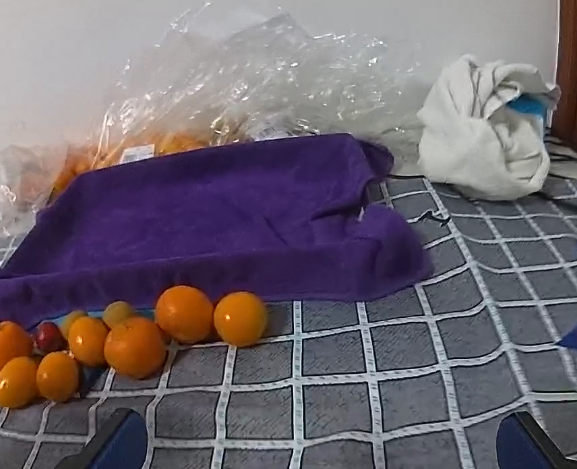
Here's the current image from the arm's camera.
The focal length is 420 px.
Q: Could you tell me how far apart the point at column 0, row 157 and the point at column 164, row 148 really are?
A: approx 24.9 cm
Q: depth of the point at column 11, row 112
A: That's 56.1 cm.
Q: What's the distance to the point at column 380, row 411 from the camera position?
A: Maybe 20.0 cm.
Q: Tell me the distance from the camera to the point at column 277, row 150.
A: The point at column 277, row 150 sits about 44.1 cm away.
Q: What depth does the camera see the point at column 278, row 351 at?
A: Close to 24.9 cm.
